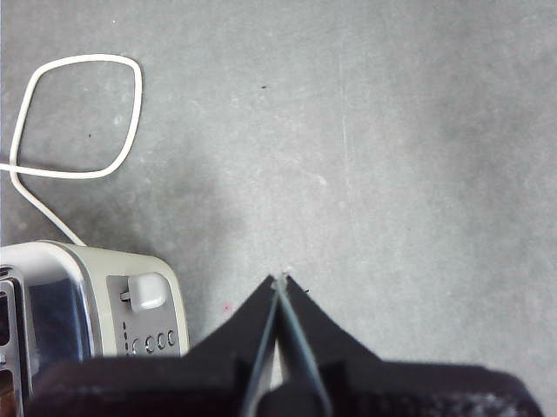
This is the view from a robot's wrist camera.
Between point (452, 215) and the white lever knob at (146, 293), what's closest to the camera?

the white lever knob at (146, 293)

Which of the two, point (134, 367) or point (285, 162), is further from the camera?

point (285, 162)

Distance of point (130, 248) from the lens?

18.3 in

Give me the range from the camera to point (19, 343).

10.4 in

